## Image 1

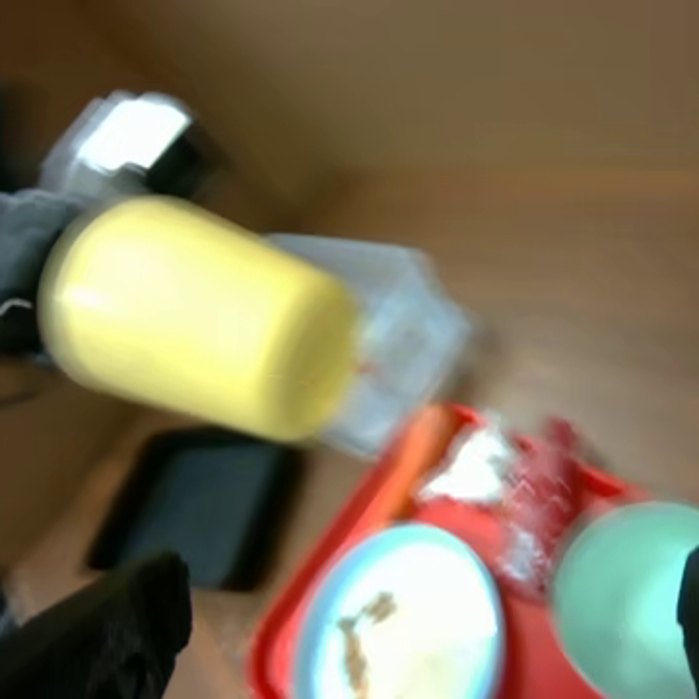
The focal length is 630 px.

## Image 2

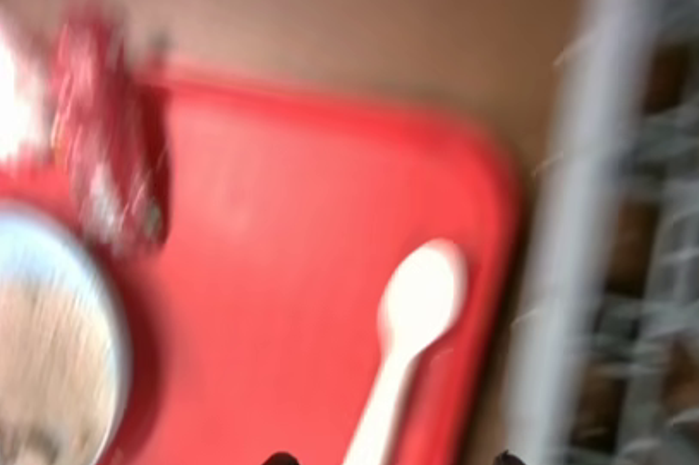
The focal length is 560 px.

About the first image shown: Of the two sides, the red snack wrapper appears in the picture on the right.
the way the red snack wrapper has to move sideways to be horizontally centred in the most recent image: right.
